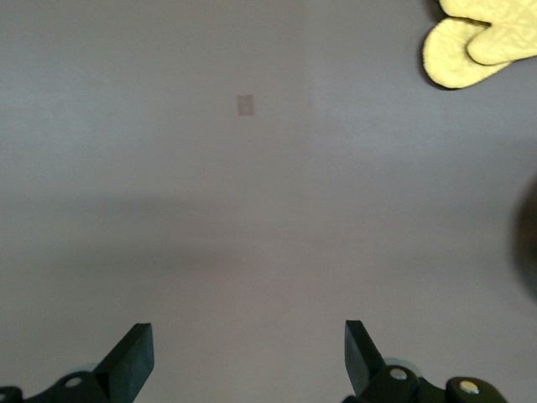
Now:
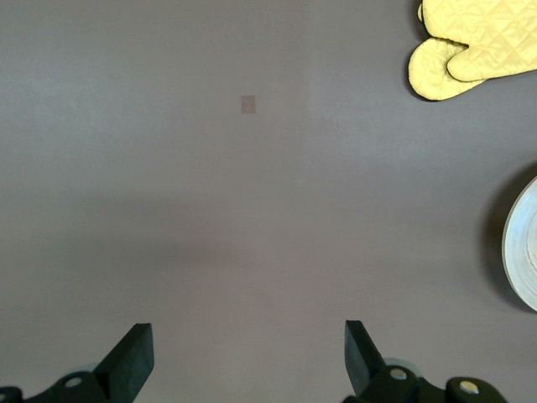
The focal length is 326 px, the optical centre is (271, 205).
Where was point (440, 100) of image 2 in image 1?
[460, 88]
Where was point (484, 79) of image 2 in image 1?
[511, 61]
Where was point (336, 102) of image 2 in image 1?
[344, 96]
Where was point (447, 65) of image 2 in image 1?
[467, 47]
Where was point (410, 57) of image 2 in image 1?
[424, 41]
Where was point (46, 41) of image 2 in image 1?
[15, 46]
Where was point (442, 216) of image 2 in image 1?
[468, 217]
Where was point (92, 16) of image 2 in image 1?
[65, 15]
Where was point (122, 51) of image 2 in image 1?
[102, 53]
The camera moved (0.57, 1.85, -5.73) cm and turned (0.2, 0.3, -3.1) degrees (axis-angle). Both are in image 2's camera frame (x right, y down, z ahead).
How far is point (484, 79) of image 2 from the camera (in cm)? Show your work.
In image 1: (511, 61)
Lens distortion: small
Without the rotation = (511, 61) rotated by (-0.2, -0.3, 3.1) degrees = (515, 76)
Parallax in x = 515 - 484 = 31 px
Pixels from centre = 515 - 271 = 244 px
Depth = (focal length * move right - pixels from centre * move ahead) / parallax = (326 * 0.57 - 244 * (-5.73)) / 31 = (185.82 - (-1398.12)) / 31 = 1583.94 / 31 = 51.1 cm
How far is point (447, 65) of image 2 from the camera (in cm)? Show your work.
In image 1: (467, 47)
Lens distortion: small
Without the rotation = (467, 47) rotated by (-0.2, -0.3, 3.1) degrees = (473, 60)
Parallax in x = 473 - 447 = 26 px
Pixels from centre = 473 - 271 = 202 px
Depth = (focal length * move right - pixels from centre * move ahead) / parallax = (326 * 0.57 - 202 * (-5.73)) / 26 = (185.82 - (-1157.46)) / 26 = 1343.28 / 26 = 51.7 cm
